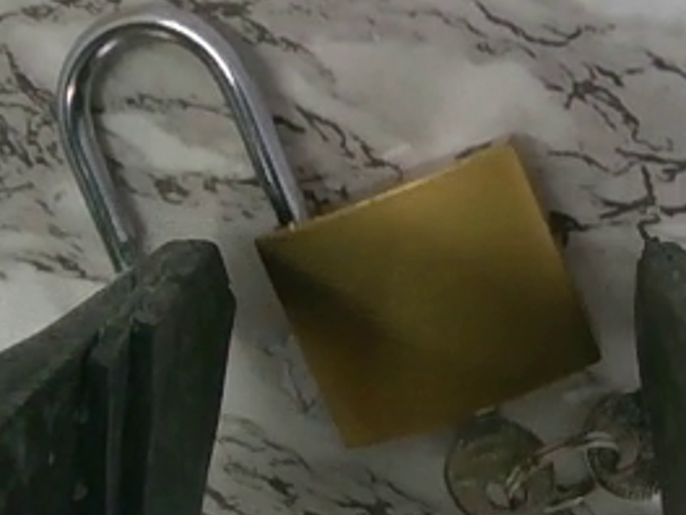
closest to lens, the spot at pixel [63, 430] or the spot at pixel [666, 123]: The spot at pixel [63, 430].
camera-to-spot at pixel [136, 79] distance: 6.2 inches.
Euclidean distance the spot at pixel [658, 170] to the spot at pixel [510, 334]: 1.2 inches.
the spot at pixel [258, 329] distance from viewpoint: 6.5 inches.
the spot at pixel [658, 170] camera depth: 5.8 inches.
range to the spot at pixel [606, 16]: 5.6 inches.
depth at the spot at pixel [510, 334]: 5.6 inches.
